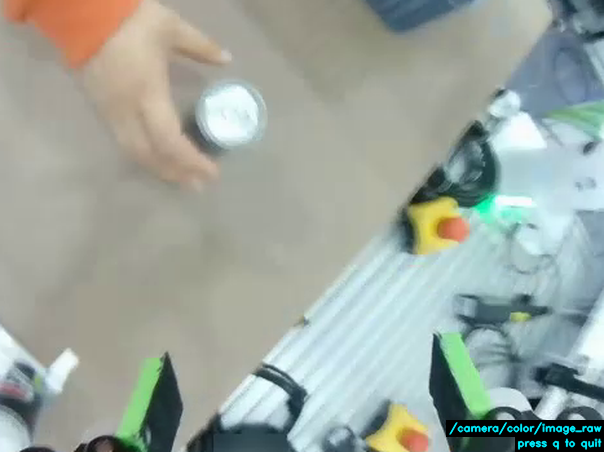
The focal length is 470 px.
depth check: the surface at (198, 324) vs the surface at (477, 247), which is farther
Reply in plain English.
The surface at (477, 247).

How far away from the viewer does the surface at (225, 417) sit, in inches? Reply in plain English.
Estimated at 24.9in.

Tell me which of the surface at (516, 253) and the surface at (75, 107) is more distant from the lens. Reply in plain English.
The surface at (516, 253) lies farther out.

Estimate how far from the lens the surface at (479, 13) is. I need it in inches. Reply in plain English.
Somewhere near 25.2in.

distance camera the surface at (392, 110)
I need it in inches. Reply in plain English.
I'd say 22.8in.

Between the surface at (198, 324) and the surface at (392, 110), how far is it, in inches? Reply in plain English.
Approximately 13.9in.

